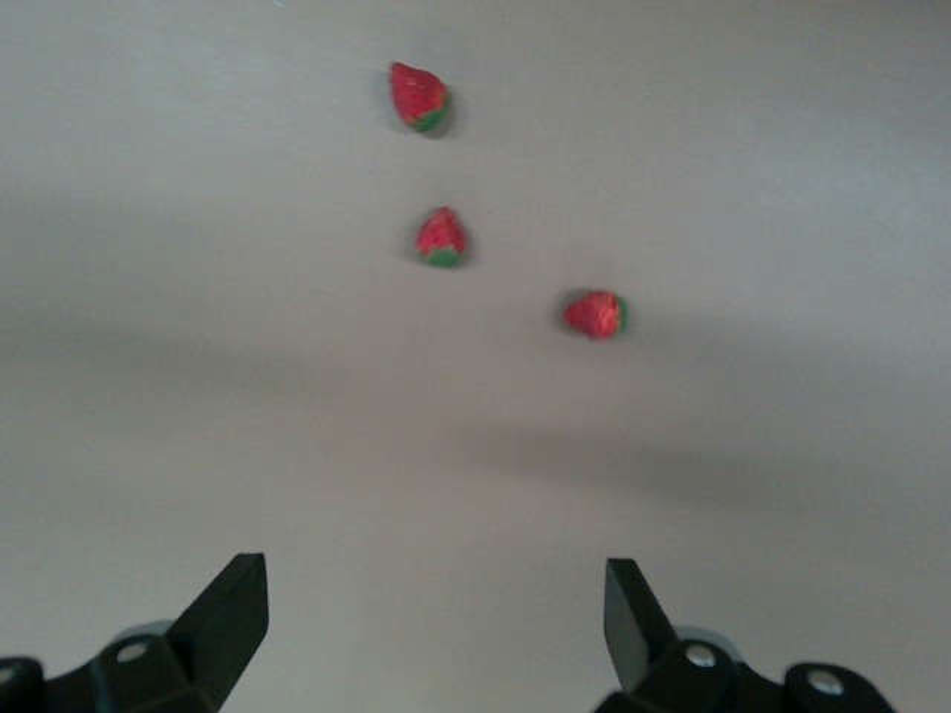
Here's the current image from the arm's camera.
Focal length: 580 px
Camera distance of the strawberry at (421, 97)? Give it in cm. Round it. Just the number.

32

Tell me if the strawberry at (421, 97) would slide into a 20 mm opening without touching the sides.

No.

